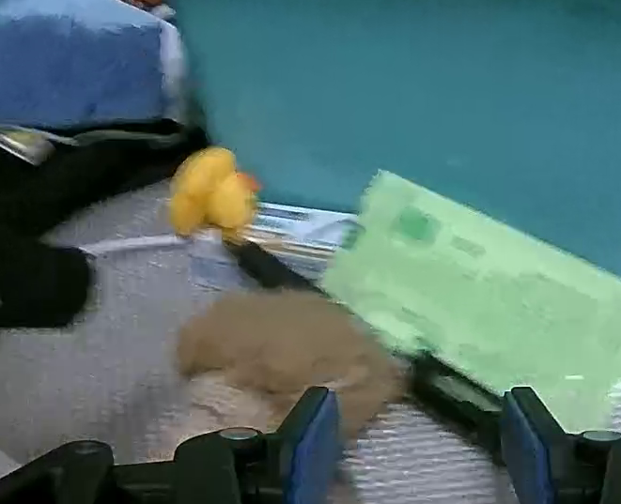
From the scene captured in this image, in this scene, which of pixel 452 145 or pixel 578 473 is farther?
pixel 452 145

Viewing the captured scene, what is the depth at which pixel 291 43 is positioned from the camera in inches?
8.82

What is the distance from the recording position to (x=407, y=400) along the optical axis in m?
0.209

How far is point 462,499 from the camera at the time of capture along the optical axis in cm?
17.9

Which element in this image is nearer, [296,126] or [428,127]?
[428,127]

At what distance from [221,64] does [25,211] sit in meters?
0.135

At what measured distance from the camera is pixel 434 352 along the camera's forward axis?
0.679 feet

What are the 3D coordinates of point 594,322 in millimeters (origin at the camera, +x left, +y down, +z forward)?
(-80, 20, 187)

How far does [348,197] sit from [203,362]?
0.091 m

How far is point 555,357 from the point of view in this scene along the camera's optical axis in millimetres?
190

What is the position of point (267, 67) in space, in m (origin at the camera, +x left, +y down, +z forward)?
(0.016, -0.063, 0.236)

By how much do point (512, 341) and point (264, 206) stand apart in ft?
0.383

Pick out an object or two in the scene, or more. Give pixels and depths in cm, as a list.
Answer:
- wipes packet (493,311): 20.2 cm
- bin (493,67): 19.1 cm
- plush toy (277,348): 19.1 cm
- duck (216,193): 25.5 cm

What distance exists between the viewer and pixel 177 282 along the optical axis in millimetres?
281

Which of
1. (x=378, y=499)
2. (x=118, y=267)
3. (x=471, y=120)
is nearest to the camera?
(x=378, y=499)

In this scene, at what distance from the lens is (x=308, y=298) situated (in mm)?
209

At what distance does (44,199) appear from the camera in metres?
0.323

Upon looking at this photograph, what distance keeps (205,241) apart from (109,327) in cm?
5.0
